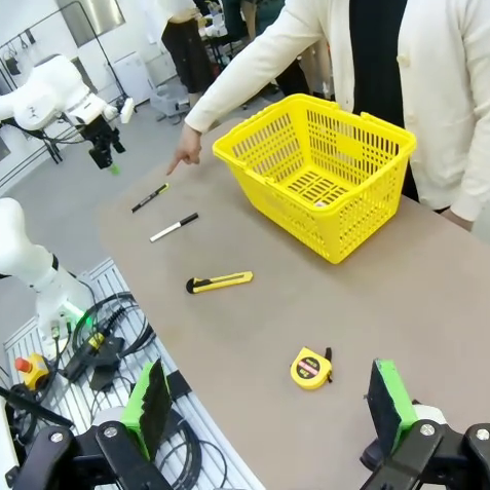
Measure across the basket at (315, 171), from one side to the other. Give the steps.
Actual size ≈ 27.6 cm
Edges: (273, 221), (352, 114)
Size in the image = √((352 − 273)² + (221 − 114)²) = 133 px
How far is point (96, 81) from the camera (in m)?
3.69
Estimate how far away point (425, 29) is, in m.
0.53
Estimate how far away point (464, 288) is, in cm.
60.5
